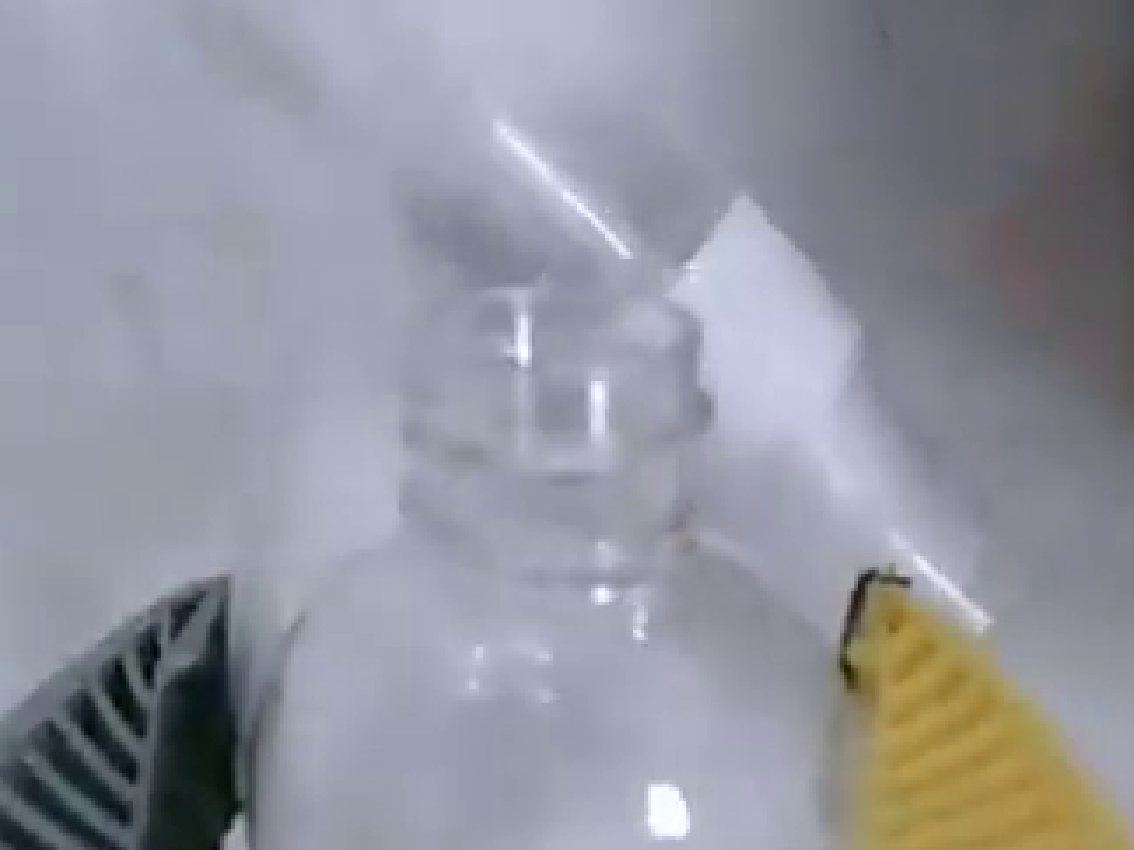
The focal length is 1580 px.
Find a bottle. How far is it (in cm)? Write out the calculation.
Position in the image: (544, 834)
Endpoints: (253, 752), (817, 752)
Size in the image = 817 - 253 = 564 px
Real size ≈ 3.8 cm
Distance from the camera = focal length × real size / size in the image = 1580 × 3.8 / 564 = 10.6 cm
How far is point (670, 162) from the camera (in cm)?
13.3
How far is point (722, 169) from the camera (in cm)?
13.3
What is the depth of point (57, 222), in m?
0.14
